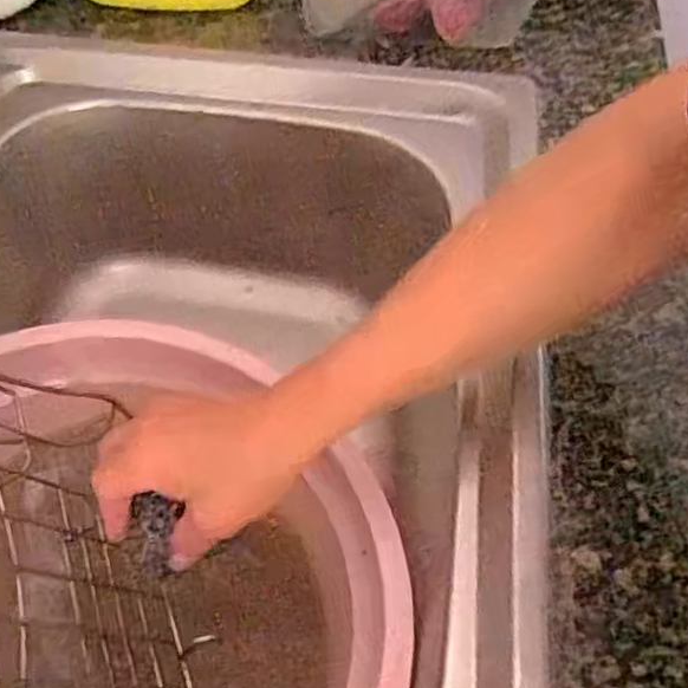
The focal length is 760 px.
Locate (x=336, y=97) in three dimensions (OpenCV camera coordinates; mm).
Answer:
(-9, -159, 524)

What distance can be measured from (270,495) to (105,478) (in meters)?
0.08

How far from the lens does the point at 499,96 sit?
0.53 meters

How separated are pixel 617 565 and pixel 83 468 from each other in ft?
1.03

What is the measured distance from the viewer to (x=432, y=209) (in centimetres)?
54.2

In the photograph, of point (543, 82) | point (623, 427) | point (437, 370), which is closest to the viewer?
point (437, 370)

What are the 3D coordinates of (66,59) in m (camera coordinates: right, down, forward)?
(-0.192, -0.193, 0.523)

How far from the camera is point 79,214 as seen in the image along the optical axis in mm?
566

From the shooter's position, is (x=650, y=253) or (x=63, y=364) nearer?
(x=650, y=253)

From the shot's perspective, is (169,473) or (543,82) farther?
(543,82)

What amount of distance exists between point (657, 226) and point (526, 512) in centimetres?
13.1

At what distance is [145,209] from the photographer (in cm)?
58.2

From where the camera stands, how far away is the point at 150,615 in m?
0.42

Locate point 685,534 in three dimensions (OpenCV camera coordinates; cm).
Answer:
(14.8, 8.6, 35.4)

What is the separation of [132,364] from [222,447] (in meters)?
0.16

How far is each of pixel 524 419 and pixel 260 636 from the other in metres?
0.19

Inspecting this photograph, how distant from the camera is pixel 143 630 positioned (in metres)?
0.42

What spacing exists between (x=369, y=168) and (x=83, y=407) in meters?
0.25

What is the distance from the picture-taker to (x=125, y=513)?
0.38m

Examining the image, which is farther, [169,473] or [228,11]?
[228,11]

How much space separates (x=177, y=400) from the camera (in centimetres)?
48.7

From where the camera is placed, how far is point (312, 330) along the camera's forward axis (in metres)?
0.62

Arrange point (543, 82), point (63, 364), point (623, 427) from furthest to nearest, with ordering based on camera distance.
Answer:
point (543, 82) > point (63, 364) > point (623, 427)
